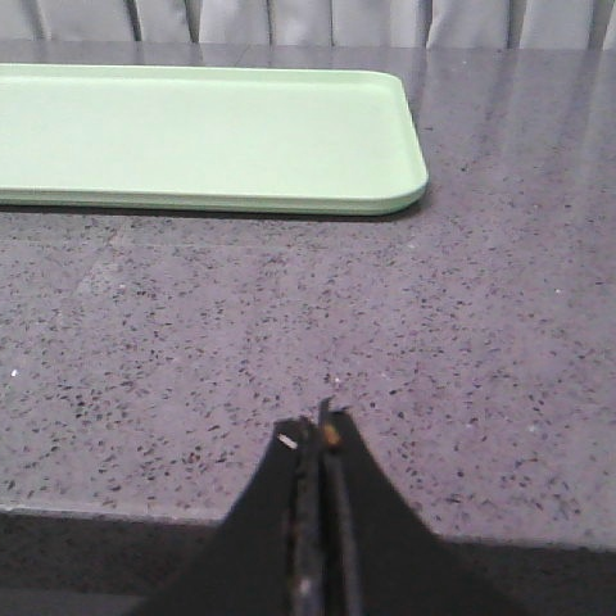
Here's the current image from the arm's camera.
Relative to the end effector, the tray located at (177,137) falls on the left.
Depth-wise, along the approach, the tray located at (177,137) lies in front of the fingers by 33.9 cm.
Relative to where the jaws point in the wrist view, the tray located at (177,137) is 1.9 cm up.
